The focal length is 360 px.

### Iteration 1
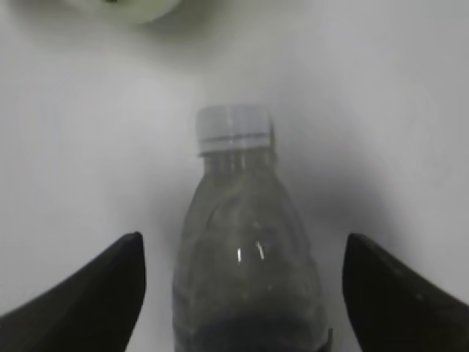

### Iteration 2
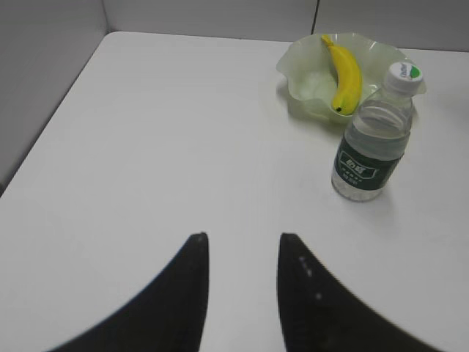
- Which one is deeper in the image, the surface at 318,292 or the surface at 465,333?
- the surface at 465,333
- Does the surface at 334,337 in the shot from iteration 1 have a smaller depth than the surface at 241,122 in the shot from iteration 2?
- yep
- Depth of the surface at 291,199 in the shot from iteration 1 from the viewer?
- 18 centimeters
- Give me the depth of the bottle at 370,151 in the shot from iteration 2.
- 38 centimeters
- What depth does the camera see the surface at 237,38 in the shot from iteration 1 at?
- 18 centimeters
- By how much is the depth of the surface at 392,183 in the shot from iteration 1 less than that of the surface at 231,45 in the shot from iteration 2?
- 50 centimeters
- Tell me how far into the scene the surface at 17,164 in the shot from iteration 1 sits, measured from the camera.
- 18 centimeters
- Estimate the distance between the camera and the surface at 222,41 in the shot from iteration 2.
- 69 centimeters
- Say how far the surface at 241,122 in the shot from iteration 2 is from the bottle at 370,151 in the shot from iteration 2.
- 21 centimeters
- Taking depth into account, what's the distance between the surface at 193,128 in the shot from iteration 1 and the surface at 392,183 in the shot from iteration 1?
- 10 centimeters
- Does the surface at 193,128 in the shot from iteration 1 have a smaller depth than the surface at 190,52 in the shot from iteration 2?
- yep
